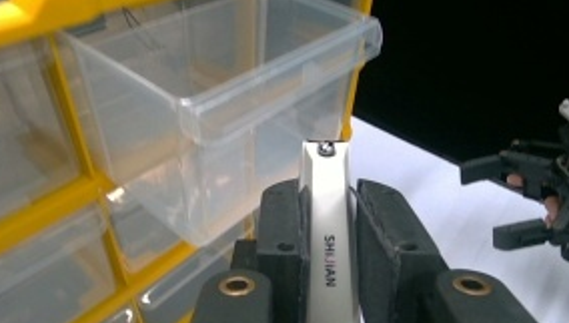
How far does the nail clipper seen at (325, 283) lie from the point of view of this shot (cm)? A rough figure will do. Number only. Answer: 9
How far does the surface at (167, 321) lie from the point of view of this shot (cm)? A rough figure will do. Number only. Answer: 36
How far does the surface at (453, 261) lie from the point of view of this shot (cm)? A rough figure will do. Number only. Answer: 48
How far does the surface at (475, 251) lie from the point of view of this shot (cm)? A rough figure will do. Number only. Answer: 49
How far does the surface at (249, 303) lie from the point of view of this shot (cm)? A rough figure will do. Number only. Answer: 6
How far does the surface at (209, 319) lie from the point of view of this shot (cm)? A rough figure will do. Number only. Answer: 6
